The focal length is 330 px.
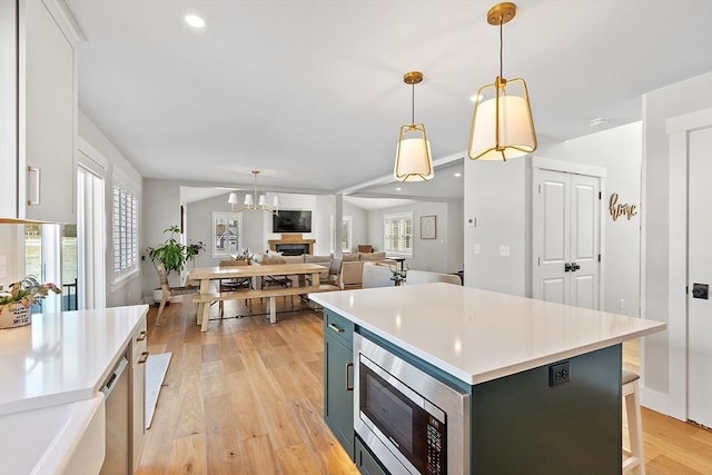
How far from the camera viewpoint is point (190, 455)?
6.32 ft

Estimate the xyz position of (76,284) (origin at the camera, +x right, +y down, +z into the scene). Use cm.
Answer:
(-291, 49, 347)

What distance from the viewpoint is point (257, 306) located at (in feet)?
19.4

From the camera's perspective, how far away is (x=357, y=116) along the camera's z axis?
3100 millimetres

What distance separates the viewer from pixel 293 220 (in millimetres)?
11047

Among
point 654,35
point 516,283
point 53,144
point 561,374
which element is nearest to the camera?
point 561,374

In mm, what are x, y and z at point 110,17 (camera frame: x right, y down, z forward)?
(-1229, -1104, 1672)

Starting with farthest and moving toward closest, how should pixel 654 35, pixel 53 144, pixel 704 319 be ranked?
pixel 704 319 → pixel 654 35 → pixel 53 144

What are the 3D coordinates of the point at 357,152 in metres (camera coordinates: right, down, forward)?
(0.02, -1.15, 4.52)

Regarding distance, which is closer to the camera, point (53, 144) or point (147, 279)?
point (53, 144)

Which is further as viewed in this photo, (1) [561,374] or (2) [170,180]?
(2) [170,180]

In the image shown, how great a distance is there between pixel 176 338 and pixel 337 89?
3480 mm

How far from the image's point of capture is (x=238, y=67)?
7.12 feet

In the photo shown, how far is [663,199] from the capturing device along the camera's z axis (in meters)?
2.42

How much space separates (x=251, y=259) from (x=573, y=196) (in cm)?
575

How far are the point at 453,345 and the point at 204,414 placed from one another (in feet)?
6.74

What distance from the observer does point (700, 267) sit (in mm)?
2227

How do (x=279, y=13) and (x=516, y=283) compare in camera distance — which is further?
(x=516, y=283)

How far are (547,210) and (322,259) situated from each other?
14.5 feet

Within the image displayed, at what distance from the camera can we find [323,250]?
11531mm

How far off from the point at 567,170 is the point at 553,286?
127 centimetres

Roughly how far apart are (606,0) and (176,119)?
3288 millimetres

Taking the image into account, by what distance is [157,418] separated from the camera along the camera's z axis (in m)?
2.29
